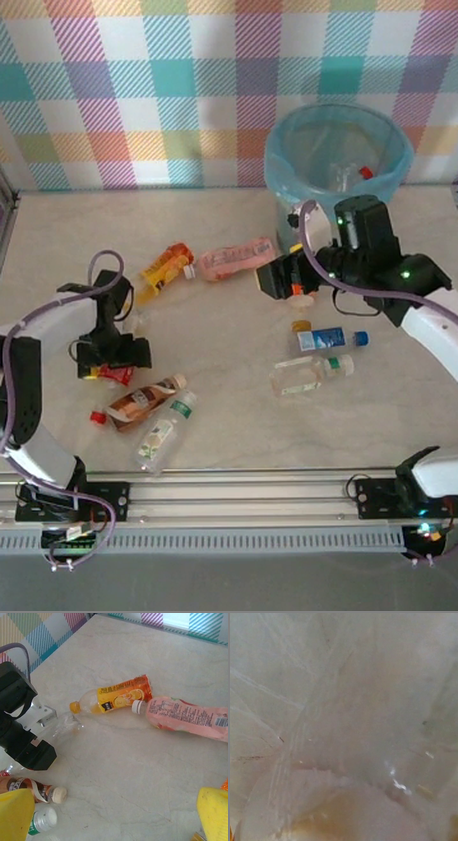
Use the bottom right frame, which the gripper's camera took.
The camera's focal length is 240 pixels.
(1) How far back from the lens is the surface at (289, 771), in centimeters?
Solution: 9.1
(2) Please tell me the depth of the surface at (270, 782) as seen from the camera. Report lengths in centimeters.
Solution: 9.3
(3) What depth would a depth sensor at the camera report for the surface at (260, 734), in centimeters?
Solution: 8.6
